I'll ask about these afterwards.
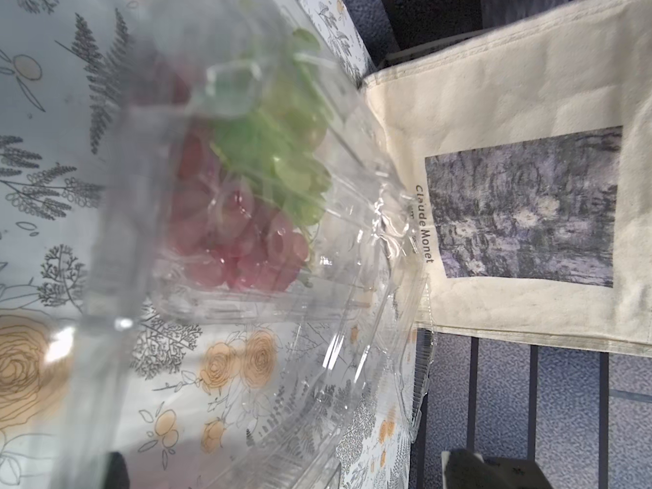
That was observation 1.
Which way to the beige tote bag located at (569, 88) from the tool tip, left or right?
right

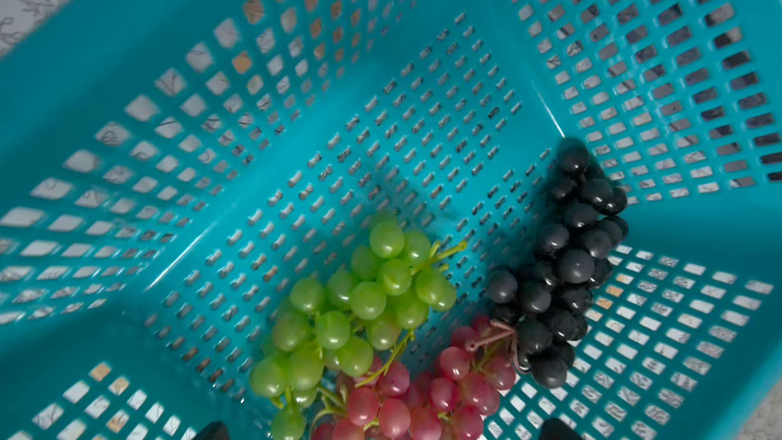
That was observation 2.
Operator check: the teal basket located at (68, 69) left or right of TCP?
left

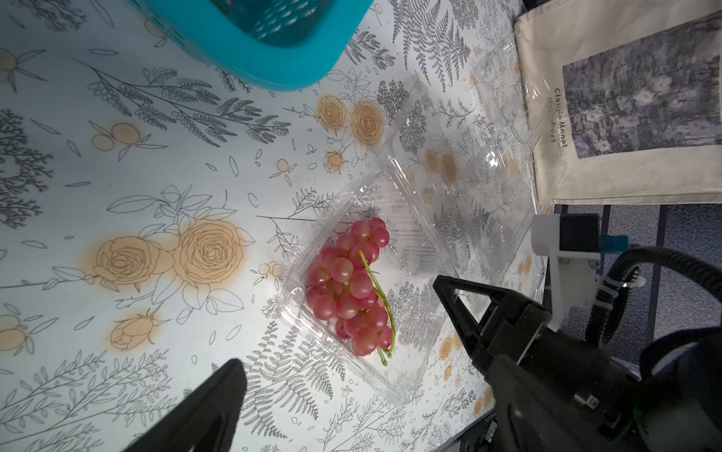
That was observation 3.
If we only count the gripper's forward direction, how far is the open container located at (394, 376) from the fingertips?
13.1 centimeters

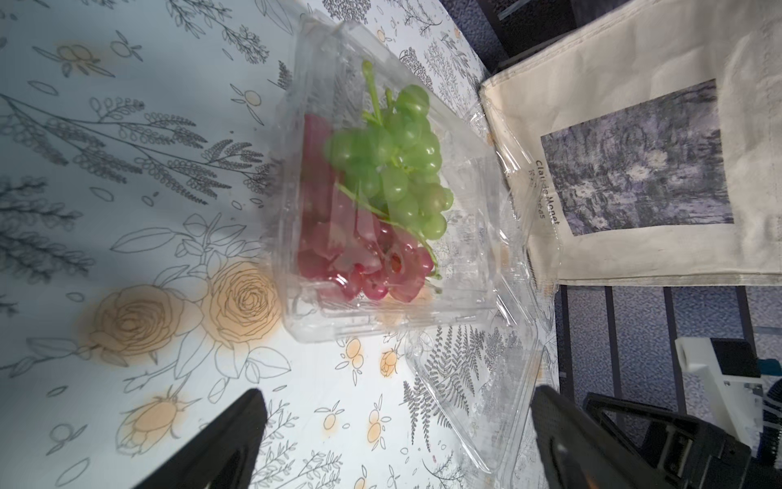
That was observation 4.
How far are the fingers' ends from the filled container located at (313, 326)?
8.8 centimeters

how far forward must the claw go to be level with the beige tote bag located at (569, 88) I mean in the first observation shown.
25.6 centimeters

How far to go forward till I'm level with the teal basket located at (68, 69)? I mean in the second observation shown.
2.0 centimeters

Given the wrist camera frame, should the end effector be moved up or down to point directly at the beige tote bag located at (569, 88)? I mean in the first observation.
up

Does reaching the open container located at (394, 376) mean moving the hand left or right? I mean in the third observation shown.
right

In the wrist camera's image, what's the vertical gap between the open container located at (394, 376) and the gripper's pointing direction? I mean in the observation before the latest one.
down by 19.8 centimeters

